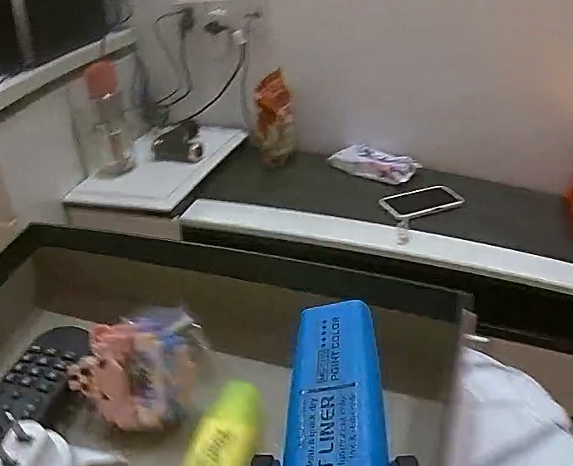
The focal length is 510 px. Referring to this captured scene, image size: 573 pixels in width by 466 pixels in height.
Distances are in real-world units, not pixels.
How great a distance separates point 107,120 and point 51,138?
128 mm

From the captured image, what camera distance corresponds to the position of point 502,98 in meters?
1.042

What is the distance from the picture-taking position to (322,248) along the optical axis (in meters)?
0.951

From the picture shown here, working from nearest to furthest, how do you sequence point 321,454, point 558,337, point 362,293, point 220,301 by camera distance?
point 321,454, point 362,293, point 220,301, point 558,337

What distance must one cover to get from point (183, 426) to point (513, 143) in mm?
1060

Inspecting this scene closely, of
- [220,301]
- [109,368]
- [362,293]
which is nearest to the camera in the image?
[109,368]

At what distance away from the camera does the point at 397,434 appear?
232 millimetres

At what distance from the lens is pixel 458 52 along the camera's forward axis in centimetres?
102.7

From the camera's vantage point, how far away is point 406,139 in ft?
3.855

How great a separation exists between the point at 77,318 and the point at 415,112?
3.220ft

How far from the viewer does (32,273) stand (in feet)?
1.047

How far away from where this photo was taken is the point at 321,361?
143 millimetres

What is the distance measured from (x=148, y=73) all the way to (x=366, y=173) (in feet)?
2.091

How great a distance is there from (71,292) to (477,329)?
0.762m

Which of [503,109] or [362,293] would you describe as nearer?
[362,293]

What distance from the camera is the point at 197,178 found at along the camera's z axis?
1.100m

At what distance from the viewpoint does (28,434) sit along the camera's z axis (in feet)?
0.575

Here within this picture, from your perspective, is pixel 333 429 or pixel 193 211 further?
pixel 193 211

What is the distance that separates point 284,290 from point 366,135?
0.990m

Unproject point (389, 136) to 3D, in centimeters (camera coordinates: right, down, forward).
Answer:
(23.8, -23.3, 118.7)

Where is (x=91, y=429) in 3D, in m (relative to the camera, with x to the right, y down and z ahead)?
(-0.105, 0.099, 0.243)

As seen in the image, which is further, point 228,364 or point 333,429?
point 228,364

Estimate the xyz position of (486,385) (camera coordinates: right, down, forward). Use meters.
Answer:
(0.109, 0.081, 0.256)
